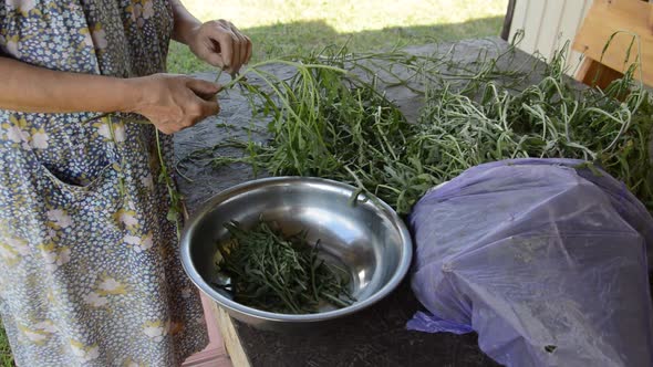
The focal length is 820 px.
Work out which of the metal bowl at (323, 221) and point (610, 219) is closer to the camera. point (610, 219)
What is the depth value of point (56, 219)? 119.3 cm
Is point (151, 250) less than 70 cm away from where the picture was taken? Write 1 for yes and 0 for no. 0
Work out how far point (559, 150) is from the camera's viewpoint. 119.4 cm
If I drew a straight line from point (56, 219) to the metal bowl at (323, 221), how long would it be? 39.2 cm
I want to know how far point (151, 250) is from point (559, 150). 63.6 cm
